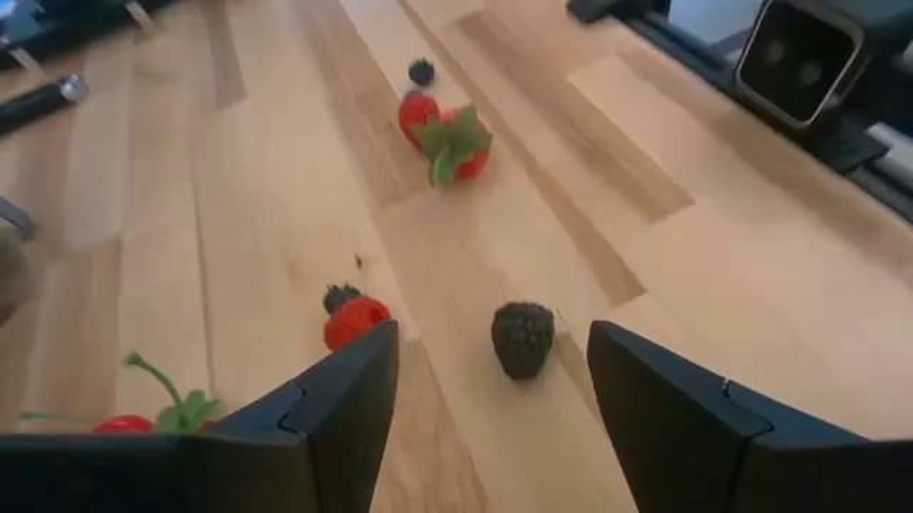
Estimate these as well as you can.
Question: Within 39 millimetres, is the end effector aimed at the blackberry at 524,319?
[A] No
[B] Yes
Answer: B

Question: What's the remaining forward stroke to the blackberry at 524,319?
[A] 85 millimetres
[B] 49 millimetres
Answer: B

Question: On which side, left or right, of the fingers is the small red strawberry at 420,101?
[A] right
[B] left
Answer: B

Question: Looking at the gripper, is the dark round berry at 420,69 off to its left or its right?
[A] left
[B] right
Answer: A

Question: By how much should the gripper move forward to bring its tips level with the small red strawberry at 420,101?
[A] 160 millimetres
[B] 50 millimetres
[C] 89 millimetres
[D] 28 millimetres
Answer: A

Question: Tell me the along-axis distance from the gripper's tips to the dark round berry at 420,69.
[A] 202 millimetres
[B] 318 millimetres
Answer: A

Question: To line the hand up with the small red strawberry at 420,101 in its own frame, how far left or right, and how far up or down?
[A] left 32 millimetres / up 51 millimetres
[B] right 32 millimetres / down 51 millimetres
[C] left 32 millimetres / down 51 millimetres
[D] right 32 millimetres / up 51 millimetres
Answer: A

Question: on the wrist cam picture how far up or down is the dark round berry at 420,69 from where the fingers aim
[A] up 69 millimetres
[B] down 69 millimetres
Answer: A

